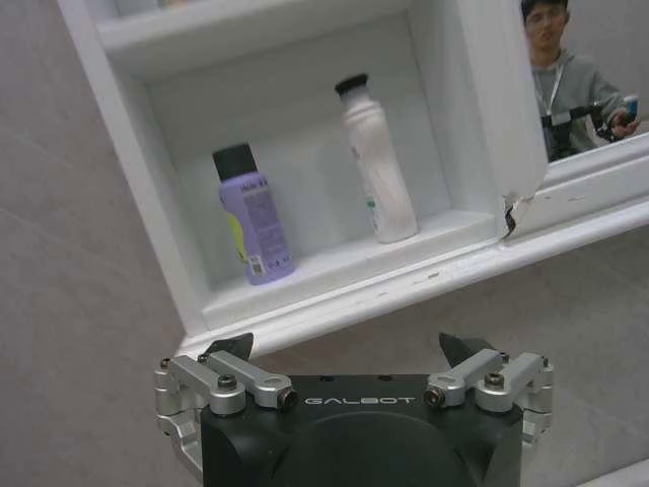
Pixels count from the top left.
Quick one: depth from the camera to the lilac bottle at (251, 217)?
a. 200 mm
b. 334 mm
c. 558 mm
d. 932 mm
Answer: b. 334 mm
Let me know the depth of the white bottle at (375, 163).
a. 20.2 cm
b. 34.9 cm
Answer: b. 34.9 cm
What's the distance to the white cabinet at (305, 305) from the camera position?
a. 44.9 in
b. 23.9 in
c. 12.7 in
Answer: c. 12.7 in
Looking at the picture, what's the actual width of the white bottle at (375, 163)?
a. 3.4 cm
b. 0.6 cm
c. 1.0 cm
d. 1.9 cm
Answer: a. 3.4 cm
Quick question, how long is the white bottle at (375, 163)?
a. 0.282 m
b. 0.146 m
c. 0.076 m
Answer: b. 0.146 m
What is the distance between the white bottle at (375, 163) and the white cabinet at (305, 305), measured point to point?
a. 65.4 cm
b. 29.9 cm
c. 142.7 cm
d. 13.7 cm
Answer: d. 13.7 cm
